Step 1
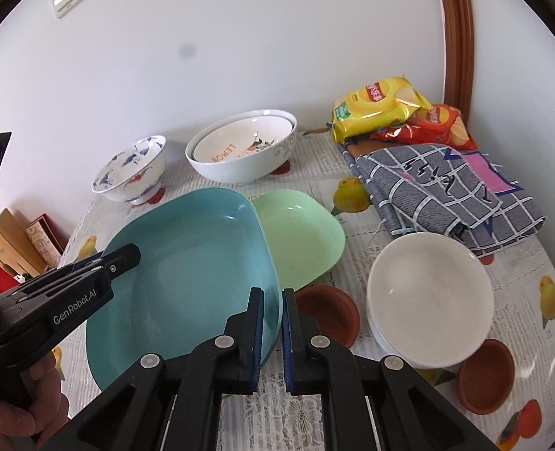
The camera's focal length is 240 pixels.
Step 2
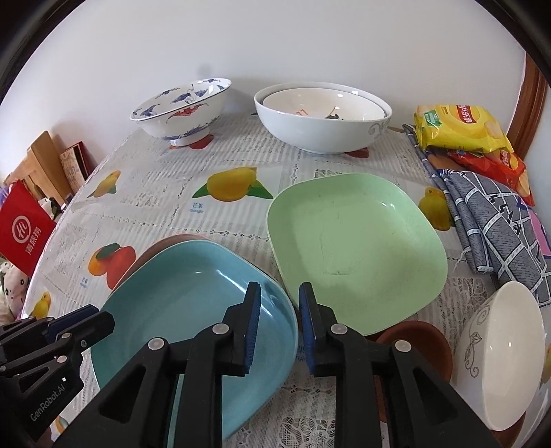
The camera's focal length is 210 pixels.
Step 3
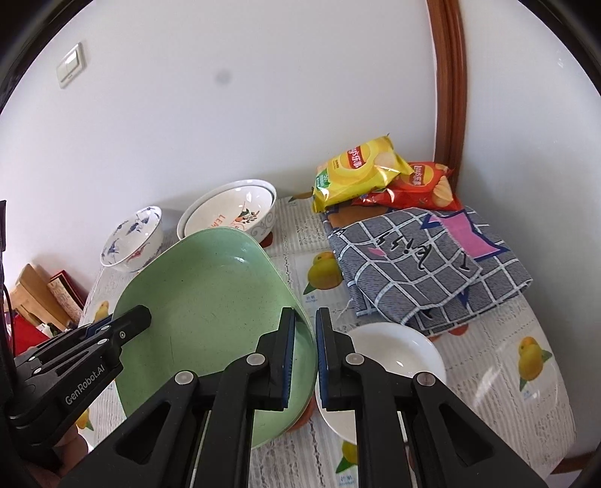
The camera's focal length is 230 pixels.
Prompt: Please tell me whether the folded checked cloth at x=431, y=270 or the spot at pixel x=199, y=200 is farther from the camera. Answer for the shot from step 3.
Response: The spot at pixel x=199, y=200

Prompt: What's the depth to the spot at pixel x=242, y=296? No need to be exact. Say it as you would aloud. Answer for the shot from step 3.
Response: Fifteen centimetres

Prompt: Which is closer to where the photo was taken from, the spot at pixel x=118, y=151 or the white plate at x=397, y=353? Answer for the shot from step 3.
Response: The white plate at x=397, y=353

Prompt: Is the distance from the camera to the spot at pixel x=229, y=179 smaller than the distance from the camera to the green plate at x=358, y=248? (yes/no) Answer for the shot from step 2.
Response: No

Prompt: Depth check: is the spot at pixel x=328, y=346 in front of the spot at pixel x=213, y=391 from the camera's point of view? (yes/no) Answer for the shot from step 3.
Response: No

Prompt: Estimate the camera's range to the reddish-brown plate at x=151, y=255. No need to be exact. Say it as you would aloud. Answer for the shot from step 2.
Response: Fifteen centimetres

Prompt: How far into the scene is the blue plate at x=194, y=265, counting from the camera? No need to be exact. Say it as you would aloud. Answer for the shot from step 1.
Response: Seventeen centimetres

